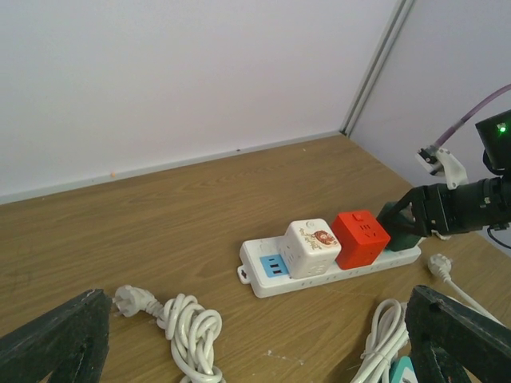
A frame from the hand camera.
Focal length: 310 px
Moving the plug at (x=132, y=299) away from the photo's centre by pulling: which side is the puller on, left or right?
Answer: Left
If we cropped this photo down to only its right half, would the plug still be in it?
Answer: No
